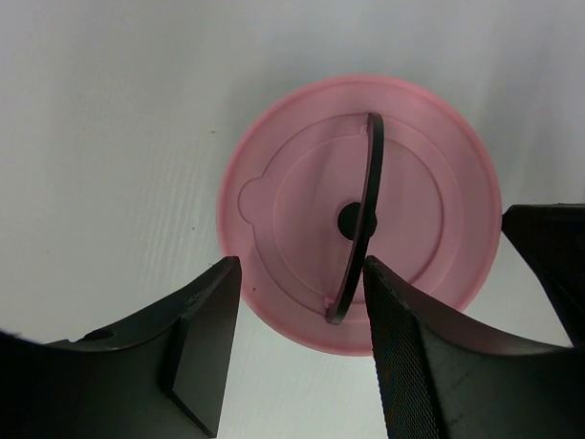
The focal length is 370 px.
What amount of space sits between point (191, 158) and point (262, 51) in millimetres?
77

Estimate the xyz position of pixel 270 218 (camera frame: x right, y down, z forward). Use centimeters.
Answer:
(-1.0, 0.0, 16.4)

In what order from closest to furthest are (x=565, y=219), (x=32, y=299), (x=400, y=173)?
(x=565, y=219)
(x=400, y=173)
(x=32, y=299)

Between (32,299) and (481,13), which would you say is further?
(32,299)

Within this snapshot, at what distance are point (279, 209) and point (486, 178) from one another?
89 millimetres

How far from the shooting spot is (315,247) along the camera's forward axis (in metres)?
0.165

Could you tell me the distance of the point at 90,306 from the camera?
241 mm

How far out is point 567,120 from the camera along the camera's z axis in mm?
226

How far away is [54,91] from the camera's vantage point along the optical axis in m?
0.226

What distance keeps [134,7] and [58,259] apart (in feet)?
0.534

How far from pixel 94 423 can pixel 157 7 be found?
0.234 m

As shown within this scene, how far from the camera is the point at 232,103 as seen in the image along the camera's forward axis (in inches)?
8.92

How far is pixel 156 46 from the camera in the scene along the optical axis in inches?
8.78

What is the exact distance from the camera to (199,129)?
0.228 m

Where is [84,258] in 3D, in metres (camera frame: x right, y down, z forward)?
(-0.133, 0.025, 0.238)

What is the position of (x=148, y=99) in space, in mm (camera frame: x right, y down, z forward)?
(-88, -73, 227)

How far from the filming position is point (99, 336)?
0.242 feet

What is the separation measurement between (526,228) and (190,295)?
0.417ft

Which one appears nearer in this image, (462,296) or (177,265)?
(462,296)

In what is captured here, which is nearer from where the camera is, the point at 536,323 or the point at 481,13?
the point at 481,13

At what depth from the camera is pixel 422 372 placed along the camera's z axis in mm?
74

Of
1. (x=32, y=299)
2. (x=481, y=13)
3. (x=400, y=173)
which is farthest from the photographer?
(x=32, y=299)

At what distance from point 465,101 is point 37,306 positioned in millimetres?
301
